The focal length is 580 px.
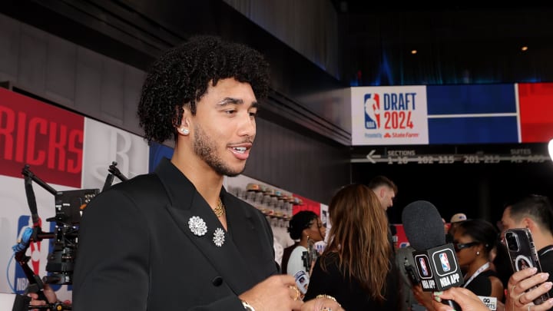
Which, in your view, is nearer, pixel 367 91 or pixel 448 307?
pixel 448 307

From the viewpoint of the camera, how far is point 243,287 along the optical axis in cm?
129

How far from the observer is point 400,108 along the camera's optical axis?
32.6 feet

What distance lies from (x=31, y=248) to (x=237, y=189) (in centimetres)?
303

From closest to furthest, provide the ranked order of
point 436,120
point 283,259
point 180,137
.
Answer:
1. point 180,137
2. point 283,259
3. point 436,120

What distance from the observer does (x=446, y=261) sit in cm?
126

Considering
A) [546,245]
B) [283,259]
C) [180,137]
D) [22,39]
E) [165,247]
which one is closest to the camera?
[165,247]

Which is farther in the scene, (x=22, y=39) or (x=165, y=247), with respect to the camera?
(x=22, y=39)

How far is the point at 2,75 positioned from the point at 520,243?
11.3ft

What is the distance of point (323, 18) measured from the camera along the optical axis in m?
9.31

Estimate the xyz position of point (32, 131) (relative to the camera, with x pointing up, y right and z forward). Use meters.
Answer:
(0.16, -1.61, 3.80)

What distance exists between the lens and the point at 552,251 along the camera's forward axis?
2883 mm

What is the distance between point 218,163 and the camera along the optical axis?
4.57ft

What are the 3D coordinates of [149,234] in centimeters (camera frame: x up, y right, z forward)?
(-16, -26, 119)

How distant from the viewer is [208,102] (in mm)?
1409

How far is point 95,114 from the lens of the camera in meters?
4.72

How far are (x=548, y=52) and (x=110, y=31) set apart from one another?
8441mm

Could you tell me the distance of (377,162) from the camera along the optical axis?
34.7ft

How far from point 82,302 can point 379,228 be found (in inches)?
69.1

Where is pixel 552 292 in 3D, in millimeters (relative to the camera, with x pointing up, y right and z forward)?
(-433, 874, 1823)

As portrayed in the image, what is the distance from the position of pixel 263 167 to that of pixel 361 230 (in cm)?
503

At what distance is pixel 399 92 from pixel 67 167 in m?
6.99

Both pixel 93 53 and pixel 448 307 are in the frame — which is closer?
pixel 448 307
